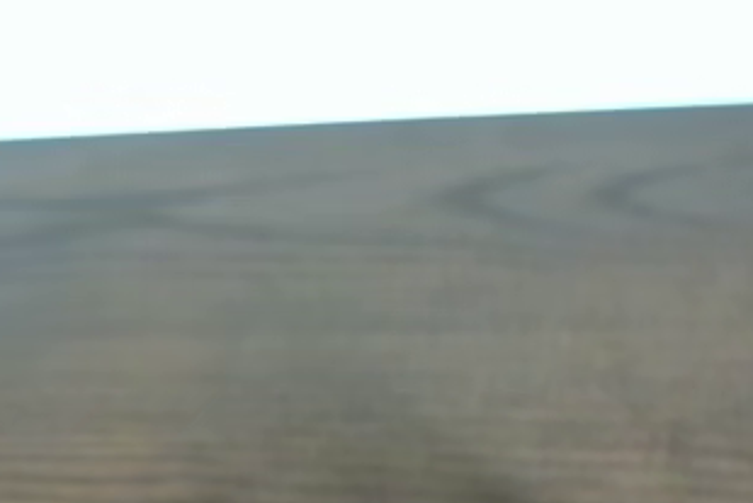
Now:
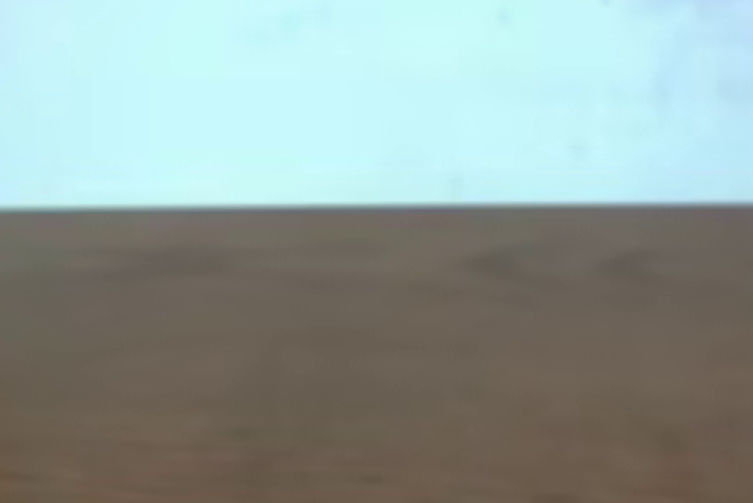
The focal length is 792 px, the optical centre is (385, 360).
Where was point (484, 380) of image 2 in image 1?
[463, 362]
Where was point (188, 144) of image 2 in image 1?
[102, 56]
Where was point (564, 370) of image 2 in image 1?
[552, 344]
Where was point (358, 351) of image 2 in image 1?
[318, 328]
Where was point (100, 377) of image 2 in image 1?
[28, 381]
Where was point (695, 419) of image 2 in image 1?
[701, 405]
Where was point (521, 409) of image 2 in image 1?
[505, 401]
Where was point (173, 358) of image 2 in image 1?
[109, 349]
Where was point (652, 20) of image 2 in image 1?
out of view
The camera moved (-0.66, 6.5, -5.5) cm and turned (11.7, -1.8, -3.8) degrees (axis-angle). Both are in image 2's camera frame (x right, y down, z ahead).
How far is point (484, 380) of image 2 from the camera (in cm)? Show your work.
Match in image 1: (463, 362)
Lens distortion: small
With the camera's turn undone = (463, 362) rotated by (-11.7, 1.8, 3.8) degrees = (485, 533)
Parallax in y = 533 - 380 = 153 px
Pixels from centre = 533 - 360 = 173 px
Depth = (focal length * move down - pixels from centre * move ahead) / parallax = (792 * 6.5 - 173 * (-5.5)) / 153 = (5148 - (-951.5)) / 153 = 6099.5 / 153 = 39.9 cm
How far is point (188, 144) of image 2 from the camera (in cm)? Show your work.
Match in image 1: (102, 56)
Lens distortion: small
With the camera's turn undone = (102, 56) rotated by (-11.7, 1.8, 3.8) degrees = (159, 217)
Parallax in y = 217 - 144 = 73 px
Pixels from centre = 217 - 360 = -143 px
Depth = (focal length * move down - pixels from centre * move ahead) / parallax = (792 * 6.5 - (-143) * (-5.5)) / 73 = (5148 - 786.5) / 73 = 4361.5 / 73 = 59.7 cm
